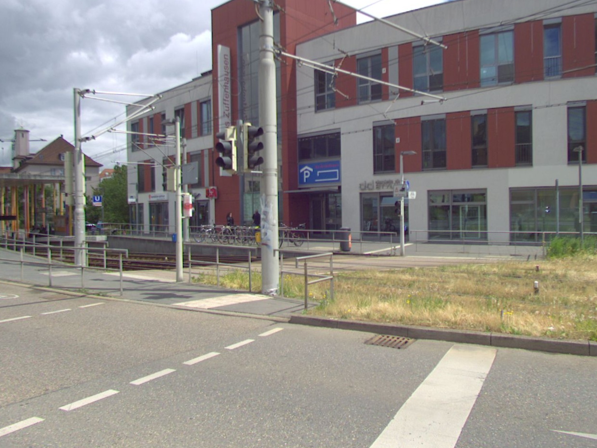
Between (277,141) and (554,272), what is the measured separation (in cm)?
873

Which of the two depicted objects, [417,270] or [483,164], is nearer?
[417,270]

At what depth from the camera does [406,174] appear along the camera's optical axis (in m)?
26.1

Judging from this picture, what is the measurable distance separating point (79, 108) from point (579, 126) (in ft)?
70.9

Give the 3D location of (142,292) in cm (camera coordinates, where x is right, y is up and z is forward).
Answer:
(-362, -154, 1116)

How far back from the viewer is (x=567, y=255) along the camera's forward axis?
17.6 metres

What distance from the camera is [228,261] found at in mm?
22550

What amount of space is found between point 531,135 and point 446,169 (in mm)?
4257

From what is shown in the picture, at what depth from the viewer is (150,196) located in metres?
44.3

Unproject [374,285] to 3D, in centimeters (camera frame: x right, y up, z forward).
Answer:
(186, -145, 1166)

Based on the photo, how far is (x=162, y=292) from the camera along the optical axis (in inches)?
429

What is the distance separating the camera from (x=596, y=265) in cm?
1411

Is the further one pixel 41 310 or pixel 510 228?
pixel 510 228

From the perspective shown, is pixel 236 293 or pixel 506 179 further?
pixel 506 179

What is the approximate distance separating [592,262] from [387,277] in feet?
25.2

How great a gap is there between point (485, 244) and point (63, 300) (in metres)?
16.0

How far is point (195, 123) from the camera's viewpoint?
38.6 metres

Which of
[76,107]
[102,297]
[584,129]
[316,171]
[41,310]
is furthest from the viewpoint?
[316,171]

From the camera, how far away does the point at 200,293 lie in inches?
424

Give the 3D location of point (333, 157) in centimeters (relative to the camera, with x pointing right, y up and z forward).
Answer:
(212, 391, 2904)

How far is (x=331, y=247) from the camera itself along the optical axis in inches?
996

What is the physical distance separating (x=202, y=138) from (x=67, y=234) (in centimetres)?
1789

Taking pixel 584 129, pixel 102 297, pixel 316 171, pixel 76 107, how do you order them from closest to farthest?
pixel 102 297 → pixel 76 107 → pixel 584 129 → pixel 316 171
